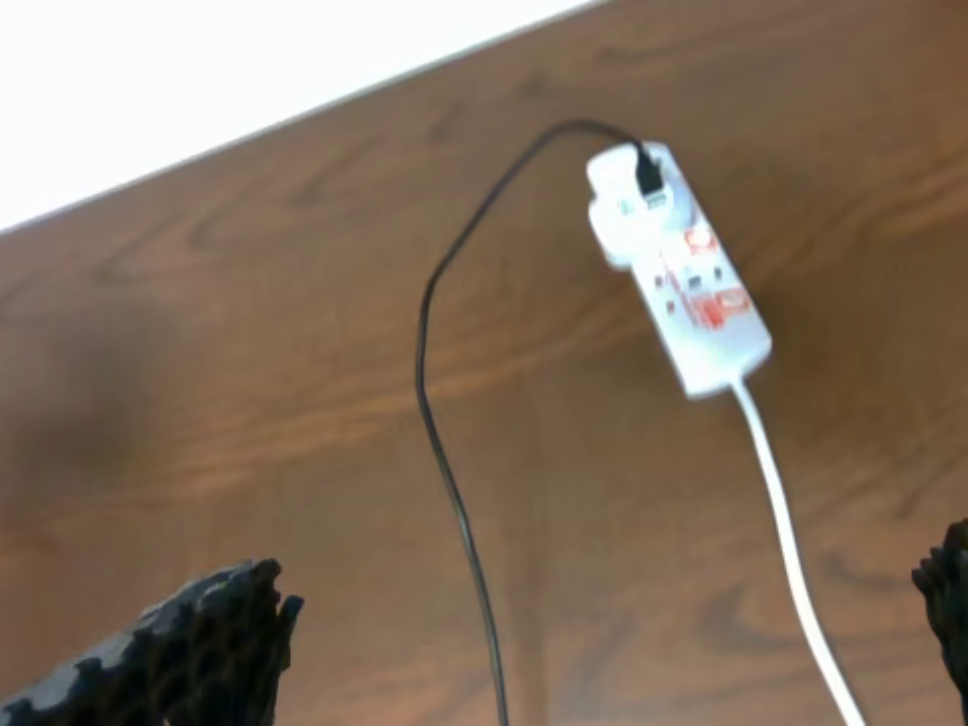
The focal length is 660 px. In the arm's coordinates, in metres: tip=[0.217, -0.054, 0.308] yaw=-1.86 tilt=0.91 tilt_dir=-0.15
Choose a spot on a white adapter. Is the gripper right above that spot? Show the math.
White adapter: at (654, 230)
Where the gripper would land: (678, 666)
Error right in the image ≈ 0.001 m
Error up in the image ≈ 0.265 m
Image right, in the arm's axes = (cos(yaw), sin(yaw)) = (cos(-1.86), sin(-1.86)) = (-0.285, -0.958)
Image up, in the arm's axes = (-sin(yaw), cos(yaw)) = (0.958, -0.285)
Move = error right · image right + error up · image up = 0.001 · (-0.285, -0.958) + 0.265 · (0.958, -0.285) = (0.254, -0.076) m
Goal = tip + move = (0.217, -0.054) + (0.254, -0.076) = (0.471, -0.130) m
Length of the move = √(0.254² + (-0.076)²) = 0.265 m
Lined up (within 0.02 m)? 0.265 ≥ 0.02, so no
